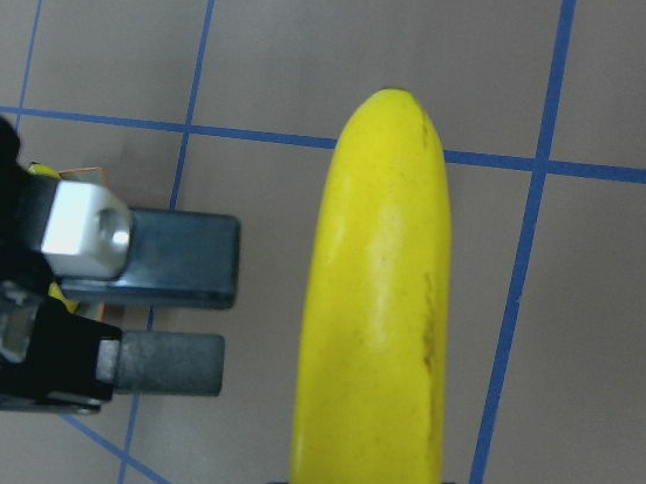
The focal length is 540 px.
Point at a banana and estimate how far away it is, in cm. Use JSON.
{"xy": [369, 388], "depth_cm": 12.4}
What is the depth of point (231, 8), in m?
0.62
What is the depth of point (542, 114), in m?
0.42
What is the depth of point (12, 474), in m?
0.79
